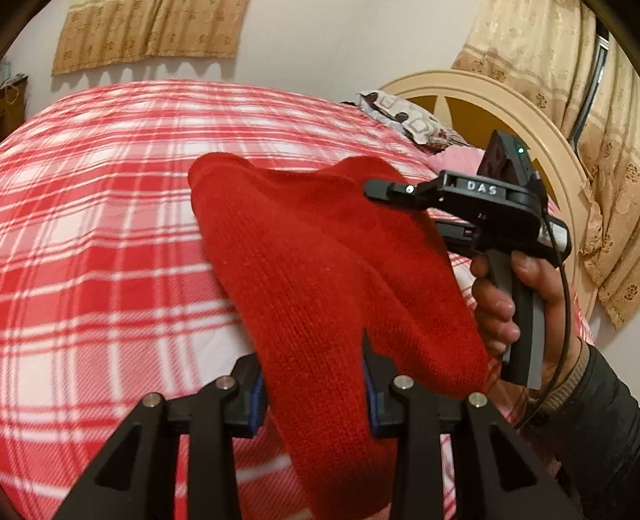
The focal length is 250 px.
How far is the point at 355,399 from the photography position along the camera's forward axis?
7.9 centimetres

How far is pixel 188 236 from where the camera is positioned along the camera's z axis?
223 mm

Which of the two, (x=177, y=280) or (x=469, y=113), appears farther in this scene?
(x=469, y=113)

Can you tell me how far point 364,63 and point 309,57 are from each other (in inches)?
18.24

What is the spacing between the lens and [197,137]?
15.23 inches

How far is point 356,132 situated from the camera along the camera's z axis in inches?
30.16

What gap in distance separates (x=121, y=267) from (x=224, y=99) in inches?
28.47

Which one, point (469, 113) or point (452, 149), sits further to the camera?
point (469, 113)

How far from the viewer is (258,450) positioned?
11.9 cm

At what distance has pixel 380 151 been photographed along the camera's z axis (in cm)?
68.4

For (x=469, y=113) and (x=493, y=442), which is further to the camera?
(x=469, y=113)

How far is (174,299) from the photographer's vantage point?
0.571 ft

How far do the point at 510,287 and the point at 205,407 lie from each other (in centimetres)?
20.5

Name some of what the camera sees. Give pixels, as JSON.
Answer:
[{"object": "red knitted garment", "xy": [314, 277]}, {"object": "cream headboard", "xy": [507, 112]}]

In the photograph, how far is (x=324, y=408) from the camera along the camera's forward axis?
0.259 ft

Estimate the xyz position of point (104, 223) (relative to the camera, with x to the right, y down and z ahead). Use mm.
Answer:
(-228, -41, 194)

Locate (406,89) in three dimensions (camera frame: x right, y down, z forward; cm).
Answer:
(56.8, -111.6, 130.5)
